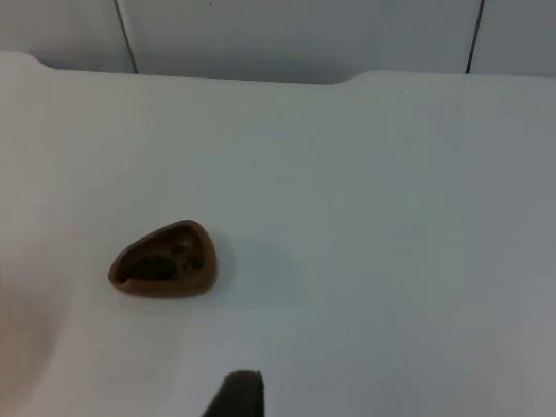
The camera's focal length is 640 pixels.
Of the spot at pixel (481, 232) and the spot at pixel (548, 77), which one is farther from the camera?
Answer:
spot at pixel (548, 77)
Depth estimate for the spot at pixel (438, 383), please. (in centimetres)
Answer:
50.8
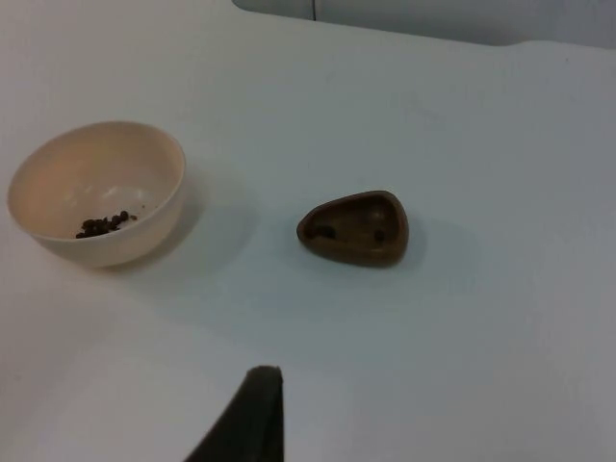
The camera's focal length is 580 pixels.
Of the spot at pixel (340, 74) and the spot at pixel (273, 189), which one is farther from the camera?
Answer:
spot at pixel (340, 74)
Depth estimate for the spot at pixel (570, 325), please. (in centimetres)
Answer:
44.5
